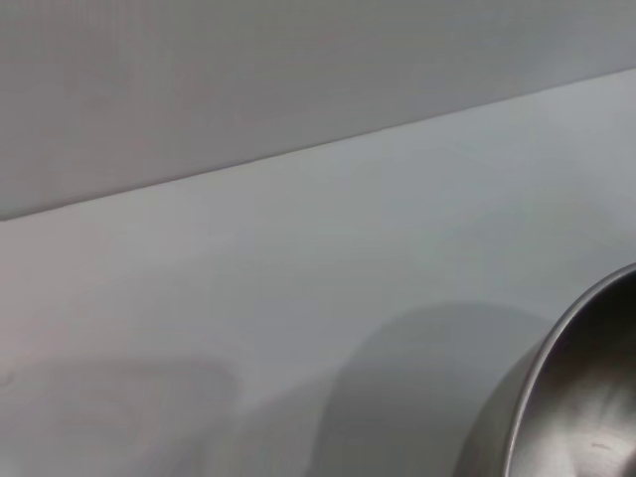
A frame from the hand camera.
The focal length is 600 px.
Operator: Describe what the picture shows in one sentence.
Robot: Part of a round, hollow metal container sits at the lower right on a plain white surface, with a pale grey upright panel behind it and soft shadows on the surface.
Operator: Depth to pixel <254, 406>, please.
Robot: 11.0 inches.
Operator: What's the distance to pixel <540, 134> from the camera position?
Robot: 17.5 inches.
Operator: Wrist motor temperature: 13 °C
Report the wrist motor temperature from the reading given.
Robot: 13 °C
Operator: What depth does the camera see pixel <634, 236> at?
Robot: 15.7 inches.
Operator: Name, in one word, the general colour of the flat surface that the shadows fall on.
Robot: White
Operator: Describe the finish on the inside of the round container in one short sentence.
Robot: It has a brushed, slightly shiny metallic finish.
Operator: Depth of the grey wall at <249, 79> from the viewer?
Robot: 12.5 inches.
